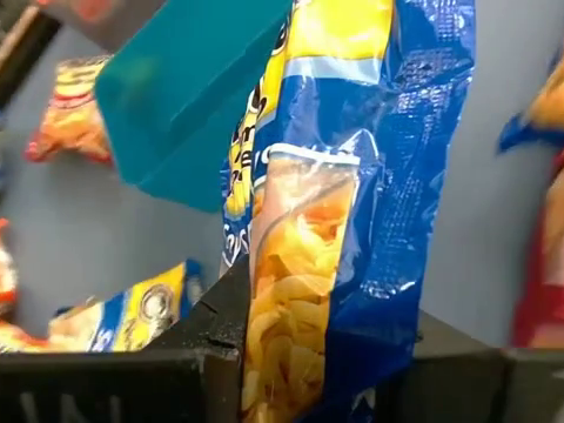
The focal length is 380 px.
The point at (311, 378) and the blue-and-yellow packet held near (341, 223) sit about 26 mm from each other.
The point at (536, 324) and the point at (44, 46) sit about 621 mm from each other.
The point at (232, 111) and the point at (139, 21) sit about 273 mm from each other.
